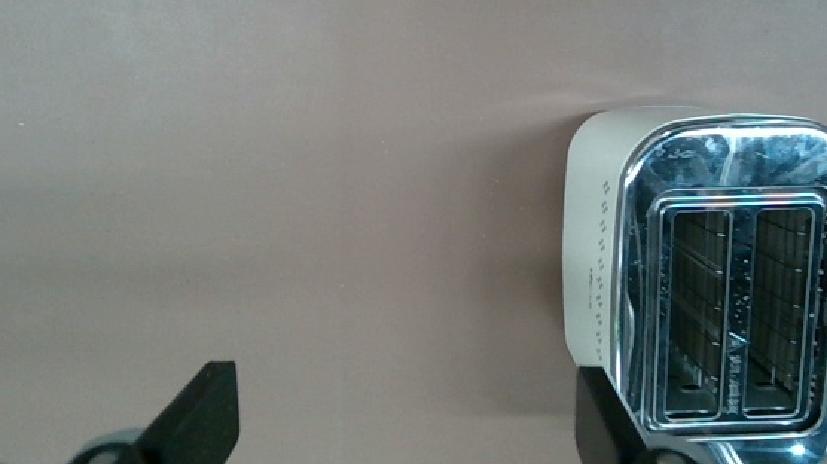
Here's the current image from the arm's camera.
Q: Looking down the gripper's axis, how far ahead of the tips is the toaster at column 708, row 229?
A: ~20.6 cm
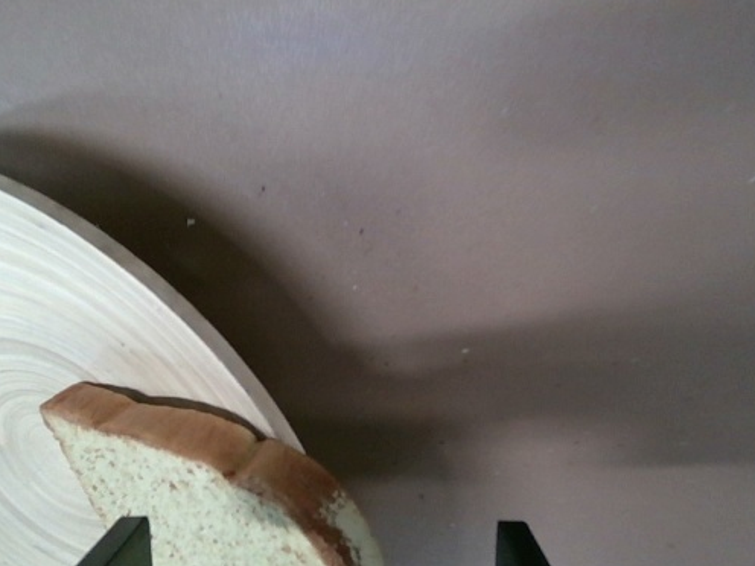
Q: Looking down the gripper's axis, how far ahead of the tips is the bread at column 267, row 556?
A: ~1.2 cm
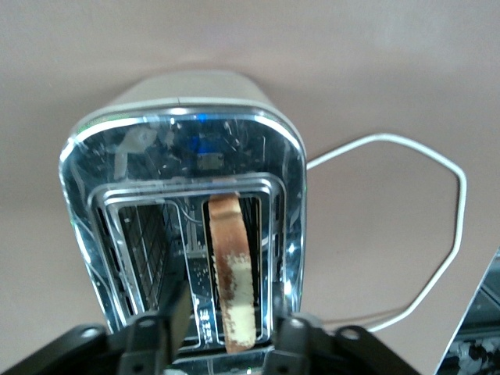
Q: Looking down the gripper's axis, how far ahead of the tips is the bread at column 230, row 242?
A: ~1.4 cm
